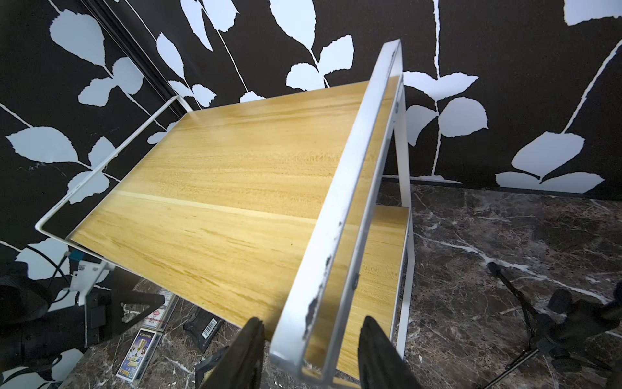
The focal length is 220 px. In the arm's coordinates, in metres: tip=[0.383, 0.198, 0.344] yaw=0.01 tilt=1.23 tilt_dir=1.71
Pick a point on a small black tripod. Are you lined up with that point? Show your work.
Small black tripod: at (525, 310)
Going straight down, the gripper lands at: (309, 324)
Offset right in the picture ≈ 0.209 m
Offset up in the picture ≈ 0.073 m
Picture right, in the arm's axes = (cos(yaw), sin(yaw)) = (cos(0.01), sin(0.01)) = (1.000, 0.010)
Picture up, in the arm's axes = (-sin(yaw), cos(yaw)) = (-0.010, 1.000)
Move = offset right · picture right + offset up · picture up = 0.209 · (1.000, 0.010) + 0.073 · (-0.010, 1.000) = (0.208, 0.075) m
Goal = tip + move = (0.383, 0.198) + (0.208, 0.075) = (0.591, 0.273) m
Distance to move = √(0.208² + 0.075²) = 0.221 m
Lined up (within 0.02 m)? 0.221 ≥ 0.02, so no
